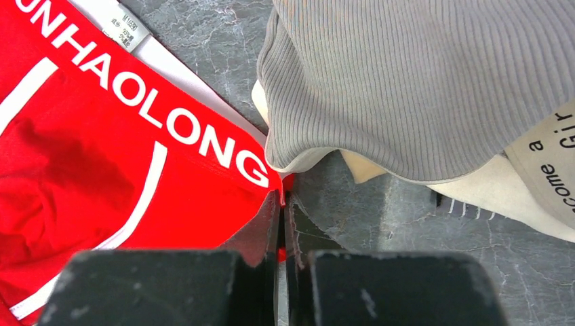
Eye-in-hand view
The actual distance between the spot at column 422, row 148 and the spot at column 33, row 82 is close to 0.233 m.
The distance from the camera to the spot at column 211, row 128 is 0.164 m.
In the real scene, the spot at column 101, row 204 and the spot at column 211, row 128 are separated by 0.085 m, point to point.
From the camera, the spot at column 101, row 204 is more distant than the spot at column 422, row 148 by 0.071 m.
